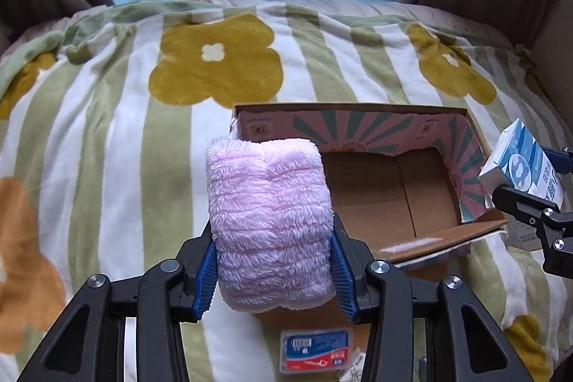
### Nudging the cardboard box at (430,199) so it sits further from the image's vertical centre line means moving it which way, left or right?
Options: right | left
right

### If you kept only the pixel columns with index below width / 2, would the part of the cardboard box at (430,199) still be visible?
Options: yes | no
no

